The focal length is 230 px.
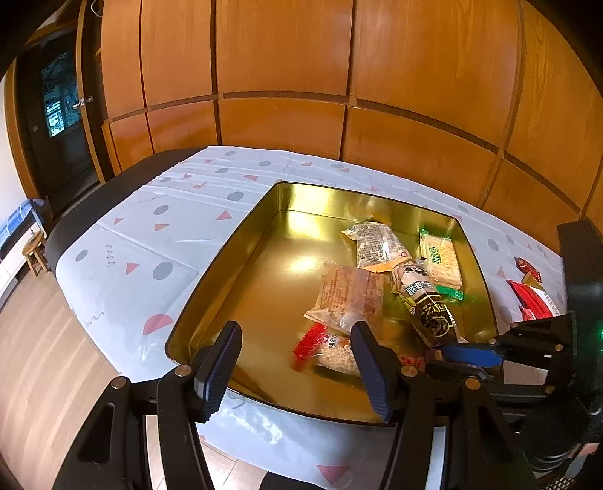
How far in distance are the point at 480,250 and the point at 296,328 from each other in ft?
1.134

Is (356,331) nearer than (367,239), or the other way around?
(356,331)

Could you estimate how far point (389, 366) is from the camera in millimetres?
80

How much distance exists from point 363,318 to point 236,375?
0.123m

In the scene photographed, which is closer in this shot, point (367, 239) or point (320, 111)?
point (367, 239)

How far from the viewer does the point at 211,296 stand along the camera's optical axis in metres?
0.216

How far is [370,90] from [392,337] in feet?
1.629

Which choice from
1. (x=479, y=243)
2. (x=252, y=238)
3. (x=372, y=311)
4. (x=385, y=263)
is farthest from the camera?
(x=479, y=243)

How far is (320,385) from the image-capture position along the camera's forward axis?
17.9 cm

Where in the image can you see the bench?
[35, 245]

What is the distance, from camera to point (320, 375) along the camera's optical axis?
185mm

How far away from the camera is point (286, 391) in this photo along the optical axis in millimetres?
175

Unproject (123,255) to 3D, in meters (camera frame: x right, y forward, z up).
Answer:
(-0.272, 0.288, 0.012)

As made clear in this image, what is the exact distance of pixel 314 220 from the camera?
34.0 cm

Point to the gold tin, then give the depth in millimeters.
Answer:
(211,286), 212 millimeters

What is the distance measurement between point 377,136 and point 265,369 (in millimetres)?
522

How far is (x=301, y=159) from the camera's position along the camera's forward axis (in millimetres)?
514

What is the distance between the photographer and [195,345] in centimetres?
19.5

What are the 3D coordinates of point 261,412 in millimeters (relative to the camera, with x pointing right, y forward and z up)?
(-29, 163, -125)
